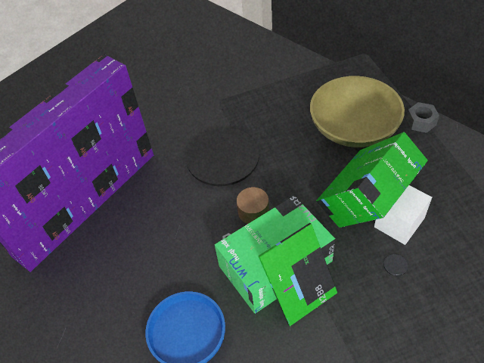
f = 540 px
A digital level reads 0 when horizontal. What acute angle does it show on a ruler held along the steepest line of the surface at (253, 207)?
0 degrees
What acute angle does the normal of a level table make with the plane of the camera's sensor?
53 degrees
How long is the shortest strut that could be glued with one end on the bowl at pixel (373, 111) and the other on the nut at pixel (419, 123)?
1.4cm
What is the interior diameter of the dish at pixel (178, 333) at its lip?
7.2cm
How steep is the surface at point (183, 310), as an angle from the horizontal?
0 degrees
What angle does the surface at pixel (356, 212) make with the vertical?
0 degrees
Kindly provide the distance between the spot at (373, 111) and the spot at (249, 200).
21.2cm
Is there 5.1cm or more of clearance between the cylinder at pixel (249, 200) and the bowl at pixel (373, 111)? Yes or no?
Yes
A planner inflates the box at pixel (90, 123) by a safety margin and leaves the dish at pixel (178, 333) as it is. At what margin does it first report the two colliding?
14.5cm
